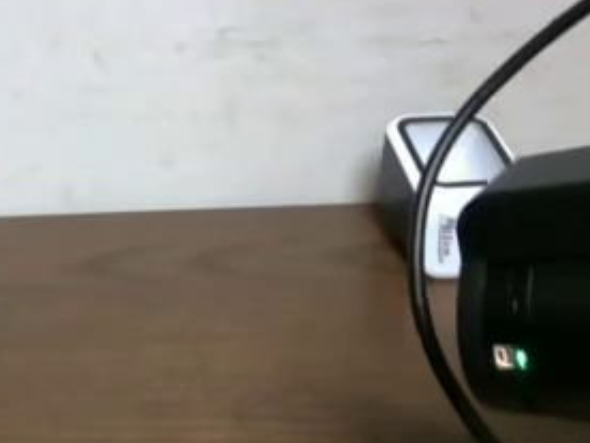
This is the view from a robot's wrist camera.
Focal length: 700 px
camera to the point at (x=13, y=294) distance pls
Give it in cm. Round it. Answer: ~46 centimetres
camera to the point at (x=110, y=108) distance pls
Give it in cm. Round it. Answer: ~56 centimetres
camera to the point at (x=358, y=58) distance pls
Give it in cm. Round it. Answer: ~59 centimetres
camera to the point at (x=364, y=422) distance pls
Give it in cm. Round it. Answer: ~38 centimetres
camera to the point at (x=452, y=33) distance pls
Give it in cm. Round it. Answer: ~60 centimetres
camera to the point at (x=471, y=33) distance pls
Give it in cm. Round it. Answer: ~61 centimetres
